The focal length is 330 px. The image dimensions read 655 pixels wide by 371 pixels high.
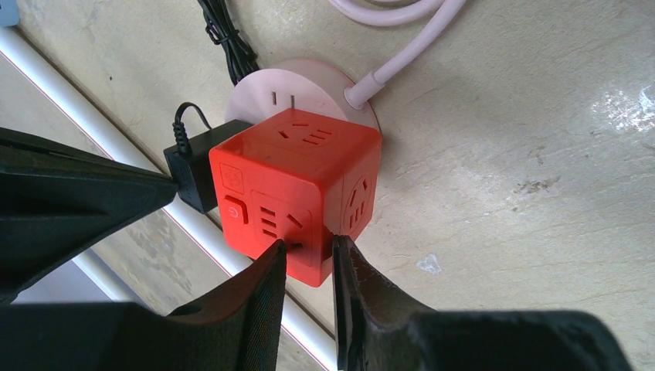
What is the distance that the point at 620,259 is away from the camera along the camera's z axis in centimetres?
16.7

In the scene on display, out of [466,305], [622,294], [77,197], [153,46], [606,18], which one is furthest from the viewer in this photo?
[153,46]

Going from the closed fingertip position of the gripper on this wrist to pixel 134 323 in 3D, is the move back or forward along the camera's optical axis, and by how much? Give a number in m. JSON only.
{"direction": "back", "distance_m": 0.115}

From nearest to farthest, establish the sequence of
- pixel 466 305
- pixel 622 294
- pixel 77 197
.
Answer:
pixel 77 197, pixel 622 294, pixel 466 305

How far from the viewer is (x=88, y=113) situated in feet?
1.078

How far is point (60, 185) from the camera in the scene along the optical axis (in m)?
0.147

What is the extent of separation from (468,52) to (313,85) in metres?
0.077

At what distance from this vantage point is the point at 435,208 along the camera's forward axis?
0.673 ft

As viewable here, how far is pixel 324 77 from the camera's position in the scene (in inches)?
7.09

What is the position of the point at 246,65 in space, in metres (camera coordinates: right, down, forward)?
(-0.056, -0.079, 0.213)

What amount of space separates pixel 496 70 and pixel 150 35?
24.9 centimetres

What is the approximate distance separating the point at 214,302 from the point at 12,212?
123 millimetres

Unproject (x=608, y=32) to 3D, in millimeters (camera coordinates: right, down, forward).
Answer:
(109, -62, 130)

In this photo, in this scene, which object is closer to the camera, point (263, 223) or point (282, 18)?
point (263, 223)

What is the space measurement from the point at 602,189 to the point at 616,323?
3.29 inches

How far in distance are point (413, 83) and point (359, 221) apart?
78mm

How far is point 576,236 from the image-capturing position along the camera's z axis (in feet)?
0.565

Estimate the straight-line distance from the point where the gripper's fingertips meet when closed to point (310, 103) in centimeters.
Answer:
7.5

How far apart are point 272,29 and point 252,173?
111 millimetres

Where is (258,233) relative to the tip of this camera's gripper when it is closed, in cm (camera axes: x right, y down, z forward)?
(-2.7, -0.4, 0.6)

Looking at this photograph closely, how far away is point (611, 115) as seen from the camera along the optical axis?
0.465 feet

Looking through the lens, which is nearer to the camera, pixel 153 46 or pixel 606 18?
pixel 606 18

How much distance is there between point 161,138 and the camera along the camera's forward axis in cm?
31.3

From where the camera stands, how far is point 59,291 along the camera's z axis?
569mm

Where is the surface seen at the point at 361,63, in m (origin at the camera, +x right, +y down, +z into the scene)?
(0.016, -0.069, 0.185)

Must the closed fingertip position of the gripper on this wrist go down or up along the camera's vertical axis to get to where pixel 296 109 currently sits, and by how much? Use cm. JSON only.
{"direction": "up", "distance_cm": 6.6}

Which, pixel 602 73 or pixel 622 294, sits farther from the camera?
pixel 622 294
